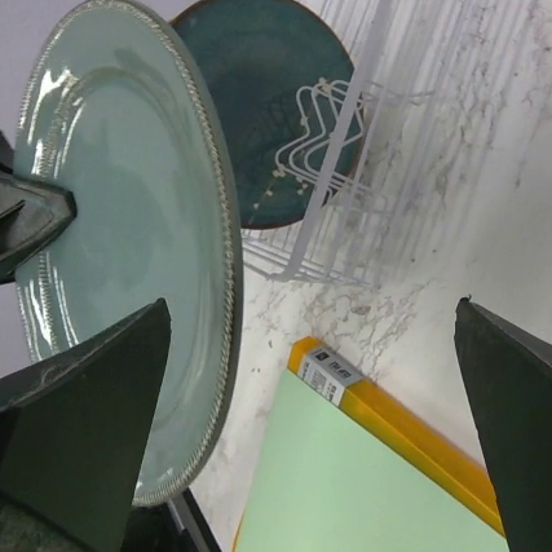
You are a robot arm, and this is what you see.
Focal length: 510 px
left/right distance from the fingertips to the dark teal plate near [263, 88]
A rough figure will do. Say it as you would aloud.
Five centimetres to the left
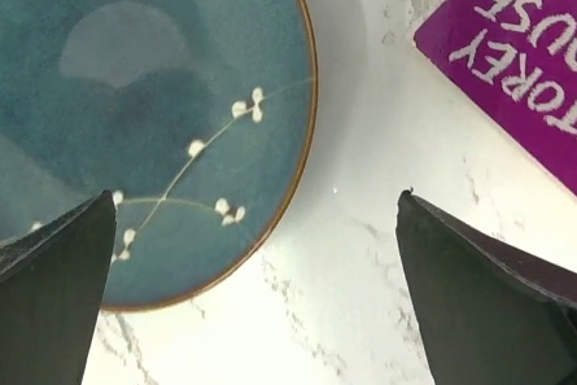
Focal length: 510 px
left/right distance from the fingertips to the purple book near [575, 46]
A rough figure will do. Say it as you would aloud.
Twelve centimetres to the right
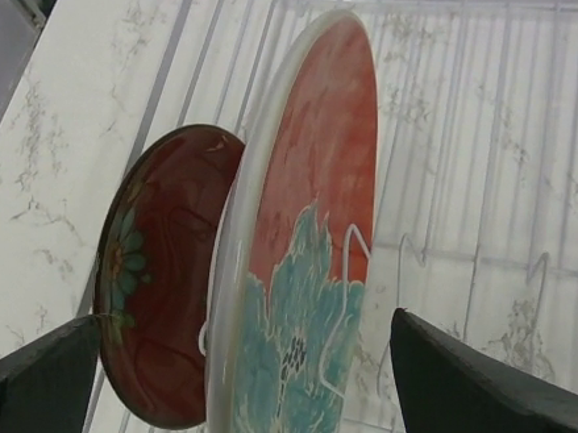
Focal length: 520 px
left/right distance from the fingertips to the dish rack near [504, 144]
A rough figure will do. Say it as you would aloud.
Eighteen centimetres to the right
